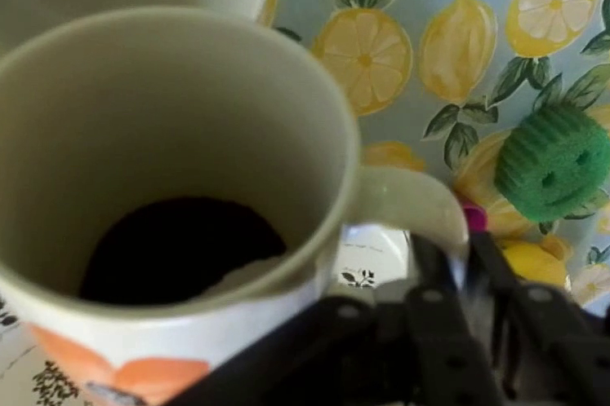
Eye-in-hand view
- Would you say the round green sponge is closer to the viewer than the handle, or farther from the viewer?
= farther
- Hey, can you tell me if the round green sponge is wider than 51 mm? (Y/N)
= Y
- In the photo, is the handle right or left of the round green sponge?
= left
